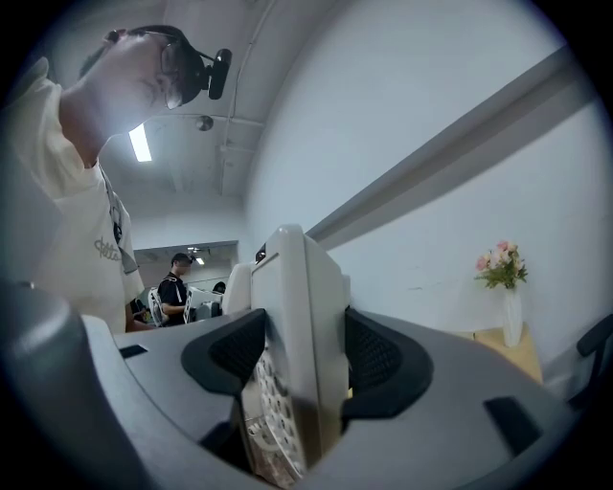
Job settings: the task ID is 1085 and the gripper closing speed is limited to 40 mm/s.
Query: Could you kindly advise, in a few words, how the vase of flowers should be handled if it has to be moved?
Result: Grip the vase gently, keeping it upright.
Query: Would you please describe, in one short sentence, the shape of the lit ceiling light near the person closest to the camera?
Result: The light is a long, narrow rectangle.
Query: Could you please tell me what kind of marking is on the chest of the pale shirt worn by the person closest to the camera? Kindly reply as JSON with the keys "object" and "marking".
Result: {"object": "shirt", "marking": "script-style lettering"}
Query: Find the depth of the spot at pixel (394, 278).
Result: About 672 mm
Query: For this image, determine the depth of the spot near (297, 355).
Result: About 66 mm
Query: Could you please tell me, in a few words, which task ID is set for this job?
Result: Task ID 1085.
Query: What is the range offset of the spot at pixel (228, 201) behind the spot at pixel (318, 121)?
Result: About 2347 mm
